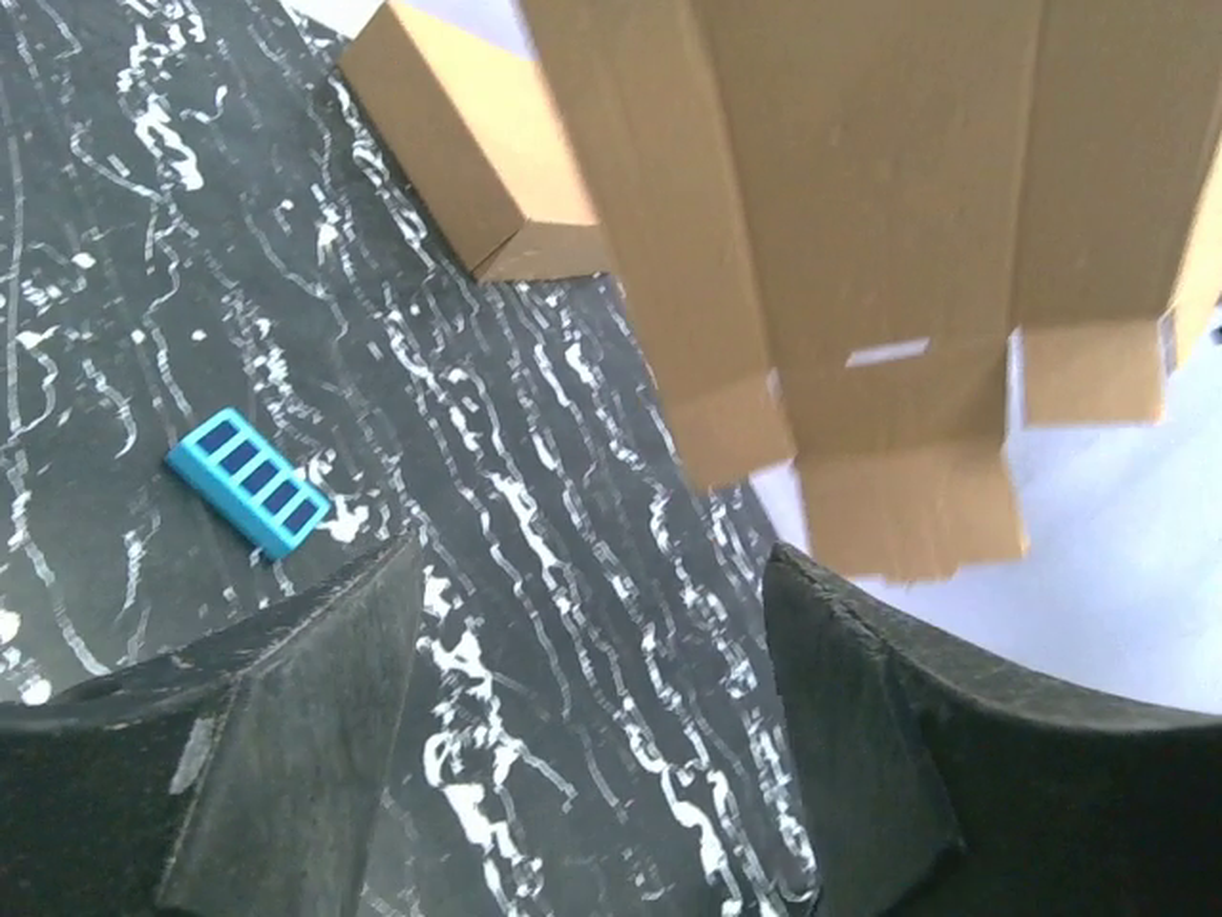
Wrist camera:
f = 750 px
Input: To reach the small blue ribbed block at pixel (235, 469), does the cardboard at pixel (461, 106) need to go left or right, judging by the image?
A) left B) right
Output: A
Input: I need to know whether the small blue ribbed block at pixel (235, 469) is narrow enough for fingers that open to 48 mm. Is it?
A) Yes B) No
Output: A
Input: Suppose the cardboard at pixel (461, 106) doesn't move. Would the small blue ribbed block at pixel (235, 469) have to travel farther from the camera or closer to the camera to reach it?
A) closer B) farther
Output: B
Input: When the small blue ribbed block at pixel (235, 469) is moved to the cardboard at pixel (461, 106), is the motion up or down in the image?
A) down B) up
Output: B
